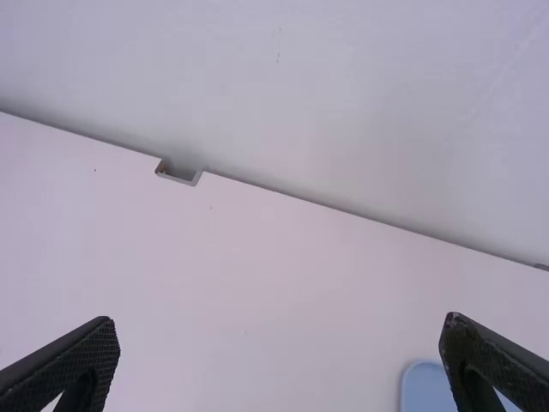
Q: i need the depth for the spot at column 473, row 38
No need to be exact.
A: 30 cm.
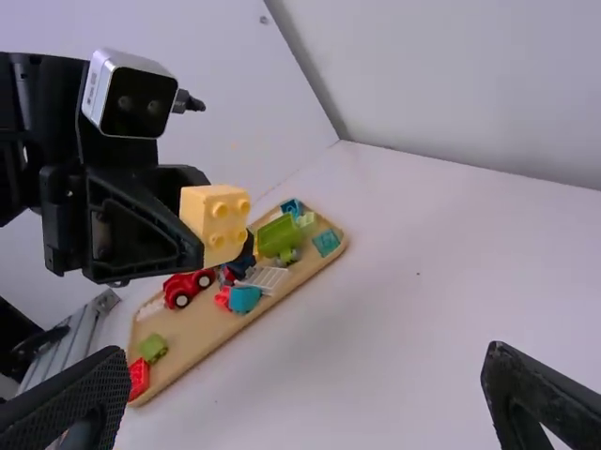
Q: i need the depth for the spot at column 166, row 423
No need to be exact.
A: 43 cm.
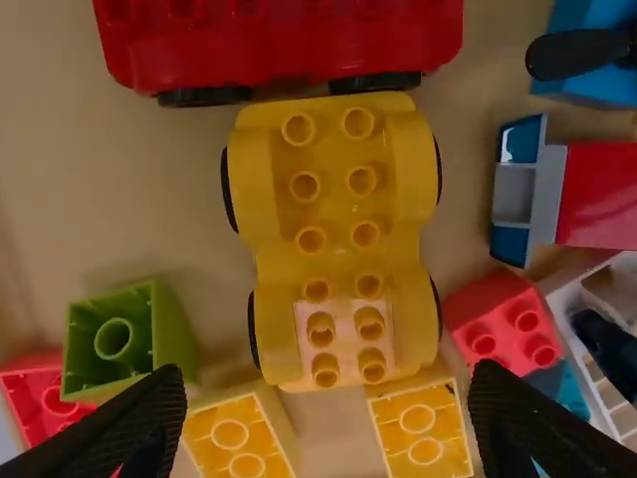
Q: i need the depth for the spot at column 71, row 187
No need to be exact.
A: 13 cm.
